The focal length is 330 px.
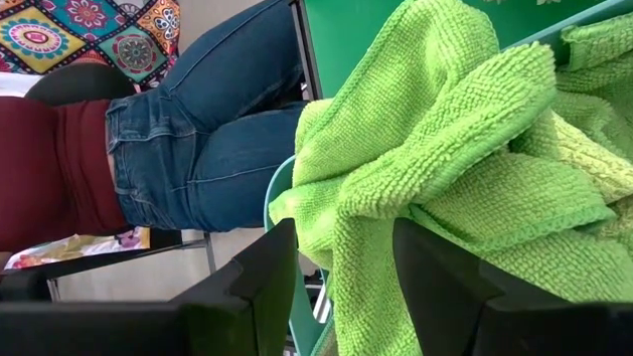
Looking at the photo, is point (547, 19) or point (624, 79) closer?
point (624, 79)

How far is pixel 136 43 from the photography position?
2.05 m

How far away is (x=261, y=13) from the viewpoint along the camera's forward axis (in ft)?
1.88

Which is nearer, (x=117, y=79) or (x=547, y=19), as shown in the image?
(x=547, y=19)

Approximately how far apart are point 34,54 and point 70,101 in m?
1.40

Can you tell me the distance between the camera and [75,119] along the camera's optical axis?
2.084ft

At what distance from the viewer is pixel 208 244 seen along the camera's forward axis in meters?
2.01

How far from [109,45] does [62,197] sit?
170.7 centimetres

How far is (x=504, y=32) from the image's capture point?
0.24 metres

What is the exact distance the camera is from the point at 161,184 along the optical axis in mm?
631

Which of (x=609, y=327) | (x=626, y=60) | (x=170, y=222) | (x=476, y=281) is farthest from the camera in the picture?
(x=170, y=222)

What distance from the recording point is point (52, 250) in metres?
1.58

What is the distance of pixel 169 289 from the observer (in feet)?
6.97

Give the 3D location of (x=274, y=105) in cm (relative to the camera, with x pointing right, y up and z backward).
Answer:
(-8.3, 14.4, -64.6)

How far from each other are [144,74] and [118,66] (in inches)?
5.97

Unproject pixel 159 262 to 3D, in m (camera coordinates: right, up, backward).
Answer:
(-1.046, -0.567, -2.177)

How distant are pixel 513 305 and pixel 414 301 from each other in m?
0.04

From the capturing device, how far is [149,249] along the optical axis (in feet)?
6.40

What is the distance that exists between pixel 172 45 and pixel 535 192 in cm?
251.1

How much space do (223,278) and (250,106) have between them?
59.5 centimetres

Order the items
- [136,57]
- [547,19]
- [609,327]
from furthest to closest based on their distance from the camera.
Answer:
[136,57], [547,19], [609,327]

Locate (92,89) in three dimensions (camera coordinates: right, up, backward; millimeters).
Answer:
(-521, 207, -755)

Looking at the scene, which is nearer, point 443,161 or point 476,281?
point 476,281
